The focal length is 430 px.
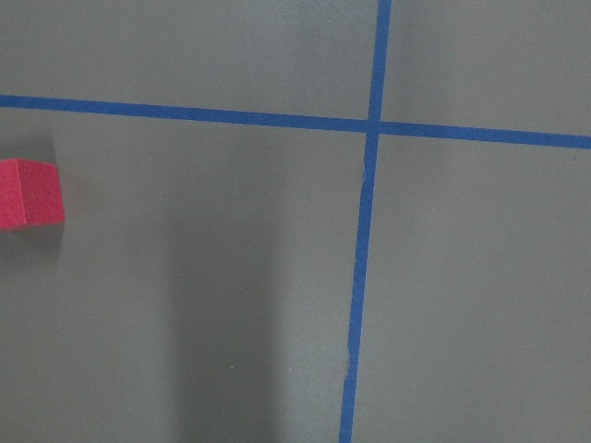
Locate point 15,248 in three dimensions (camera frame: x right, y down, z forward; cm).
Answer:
(-24.0, 2.5, 36.3)

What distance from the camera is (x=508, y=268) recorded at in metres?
0.345

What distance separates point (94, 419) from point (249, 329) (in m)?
0.157

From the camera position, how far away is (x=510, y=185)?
34.2 centimetres

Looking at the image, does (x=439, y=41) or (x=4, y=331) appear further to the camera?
(x=4, y=331)

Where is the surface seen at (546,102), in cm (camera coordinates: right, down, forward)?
(20.0, -9.3, 33.9)

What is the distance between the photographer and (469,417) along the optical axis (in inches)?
13.82

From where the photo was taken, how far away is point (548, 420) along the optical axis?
13.70 inches

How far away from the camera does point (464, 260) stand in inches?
13.64

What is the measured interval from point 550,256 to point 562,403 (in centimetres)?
12.2

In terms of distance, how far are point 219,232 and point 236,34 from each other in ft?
0.533

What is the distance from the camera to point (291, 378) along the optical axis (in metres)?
0.356

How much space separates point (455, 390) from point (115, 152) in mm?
344

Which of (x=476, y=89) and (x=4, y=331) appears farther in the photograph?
(x=4, y=331)

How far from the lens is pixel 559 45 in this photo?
336mm

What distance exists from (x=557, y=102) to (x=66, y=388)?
1.544 ft

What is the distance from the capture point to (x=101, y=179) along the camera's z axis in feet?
1.172

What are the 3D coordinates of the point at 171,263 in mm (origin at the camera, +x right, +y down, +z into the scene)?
(-104, 37, 357)

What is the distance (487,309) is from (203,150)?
0.874 feet

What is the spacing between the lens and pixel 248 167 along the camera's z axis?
0.351m
